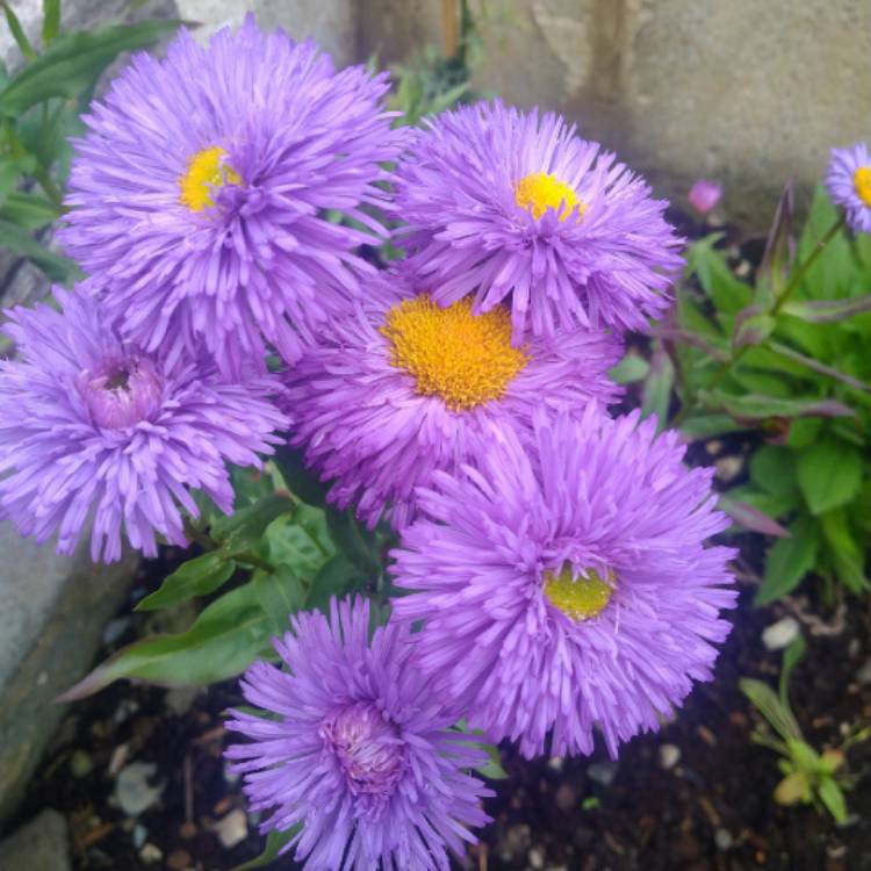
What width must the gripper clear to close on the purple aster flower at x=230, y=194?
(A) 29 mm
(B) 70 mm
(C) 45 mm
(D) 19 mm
C
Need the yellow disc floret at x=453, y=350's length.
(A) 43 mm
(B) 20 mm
B
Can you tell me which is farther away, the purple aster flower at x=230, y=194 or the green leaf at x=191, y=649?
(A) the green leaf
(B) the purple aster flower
A
